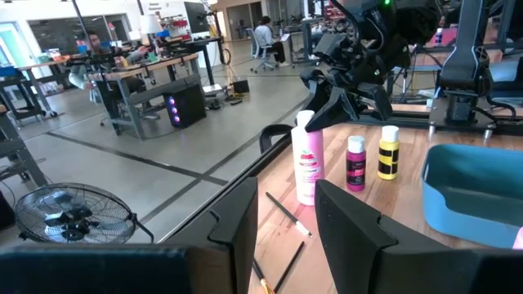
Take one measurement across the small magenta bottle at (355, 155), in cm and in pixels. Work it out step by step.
True size ≈ 10.3 cm
Opposite edges: (355, 135), (355, 191)
Apparent size = 191 - 135 = 56 px
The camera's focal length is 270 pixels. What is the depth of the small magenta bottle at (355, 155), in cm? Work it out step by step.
Depth = focal length · true size / apparent size = 270 · 10.3 / 56 = 49.7 cm
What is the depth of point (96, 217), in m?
1.371
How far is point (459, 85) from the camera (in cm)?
57.7
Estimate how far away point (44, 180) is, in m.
2.361
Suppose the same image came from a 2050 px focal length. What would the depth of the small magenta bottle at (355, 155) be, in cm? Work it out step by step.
Depth = focal length · true size / apparent size = 2050 · 10.3 / 56 = 377.1 cm
